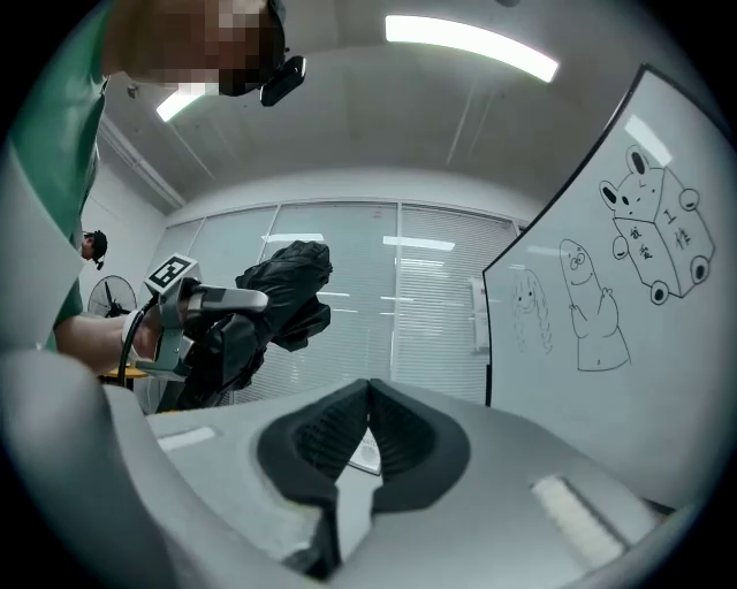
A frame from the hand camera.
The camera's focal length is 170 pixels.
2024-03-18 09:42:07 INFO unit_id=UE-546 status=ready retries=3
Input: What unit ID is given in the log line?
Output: The unit ID is UE-546.
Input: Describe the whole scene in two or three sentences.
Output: A wide fisheye view looks over a pair of dark gripper jaws into a bright indoor room with glass partitions and blinds. On the left, a person in a green top has a device with a black-and-white square marker at their wrist and a bunched black item by their hand. A whiteboard with line drawings stands on the right, and another person and a fan are in the background.
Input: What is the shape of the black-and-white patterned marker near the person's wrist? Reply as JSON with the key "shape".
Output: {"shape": "square"}
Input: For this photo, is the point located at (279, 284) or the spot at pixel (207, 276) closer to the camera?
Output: The point located at (279, 284).
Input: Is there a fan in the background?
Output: Yes, there is a fan in the background on the left.
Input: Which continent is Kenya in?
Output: Kenya is in Africa.
